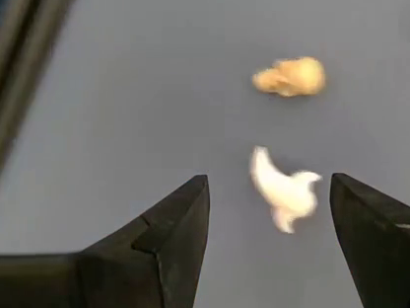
[INFO] grip width for the cream skull @ (290,76): 1.4 centimeters
[INFO] the cream skull @ (290,76) end-to-end length: 2.7 centimeters
[INFO] Euclidean distance the cream skull @ (290,76) to the white trinket @ (285,192): 4.7 centimeters
